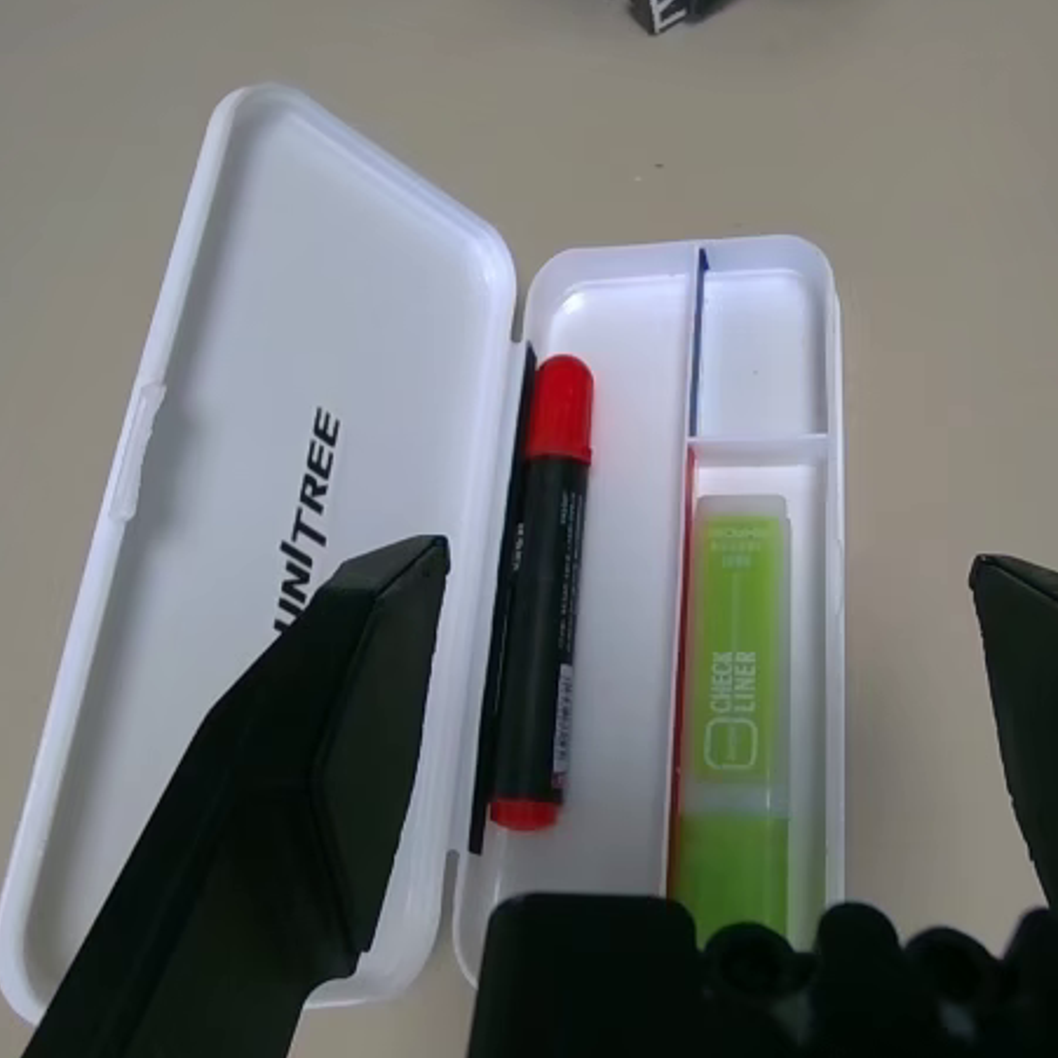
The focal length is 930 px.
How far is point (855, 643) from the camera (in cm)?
22.8
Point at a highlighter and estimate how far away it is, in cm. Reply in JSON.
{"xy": [737, 707], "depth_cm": 21.5}
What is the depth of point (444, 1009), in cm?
21.5
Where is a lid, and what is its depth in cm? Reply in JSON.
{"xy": [202, 446], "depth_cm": 19.2}
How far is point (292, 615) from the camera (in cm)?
20.3
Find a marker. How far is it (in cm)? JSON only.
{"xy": [543, 601], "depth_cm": 23.0}
